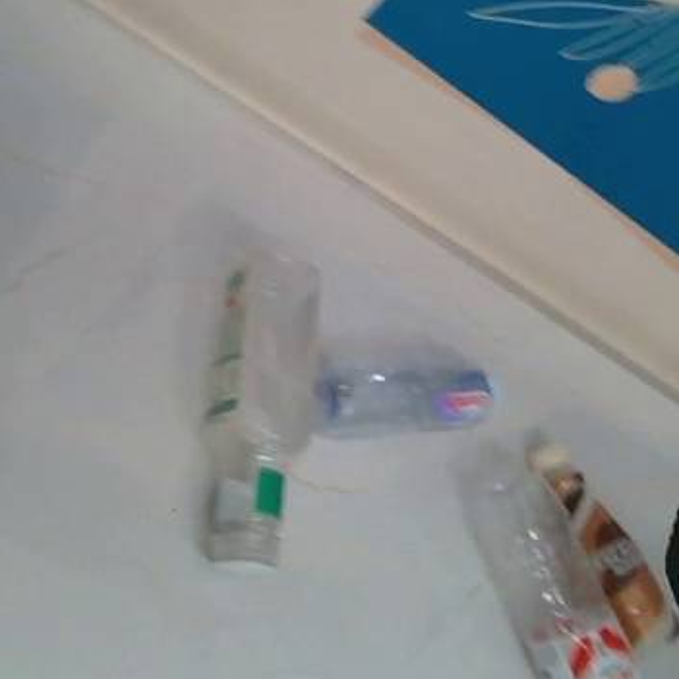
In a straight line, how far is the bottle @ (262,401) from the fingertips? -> The fingertips are 385 millimeters from the bottle @ (262,401).
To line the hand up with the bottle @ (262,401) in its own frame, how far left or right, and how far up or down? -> The in-plane displacement from the gripper axis to the bottle @ (262,401) amounts to 14 millimeters left and 221 millimeters down.
